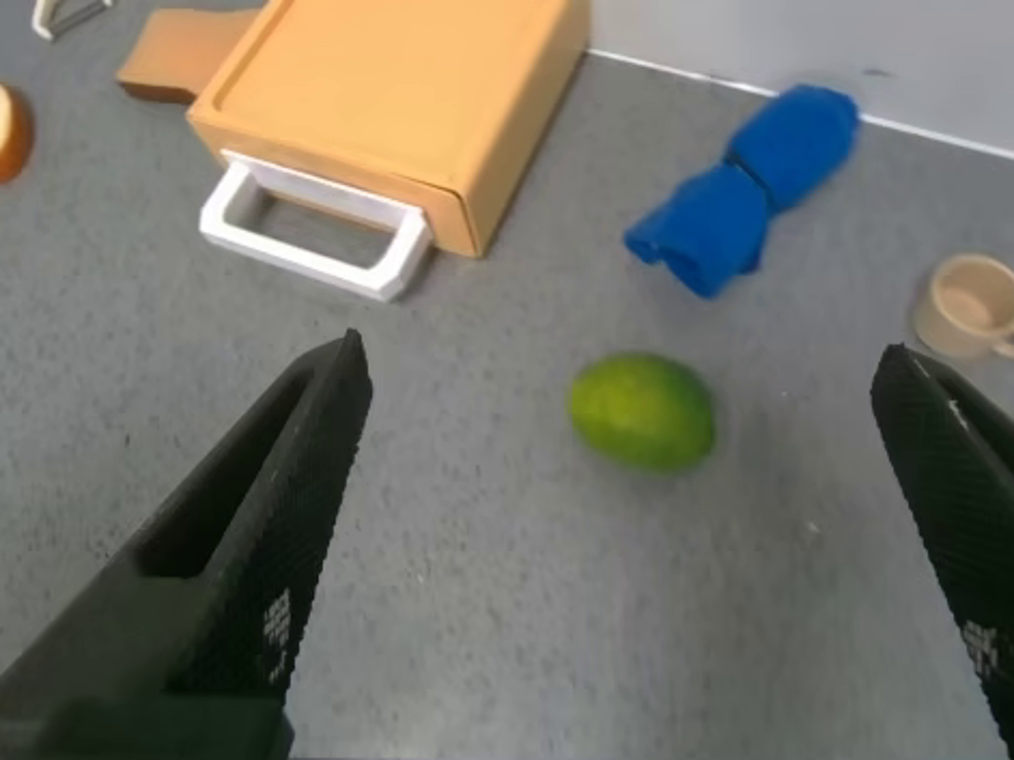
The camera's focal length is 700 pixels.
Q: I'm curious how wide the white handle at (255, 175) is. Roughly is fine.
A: approx. 62 mm
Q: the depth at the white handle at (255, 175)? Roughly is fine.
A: approx. 466 mm
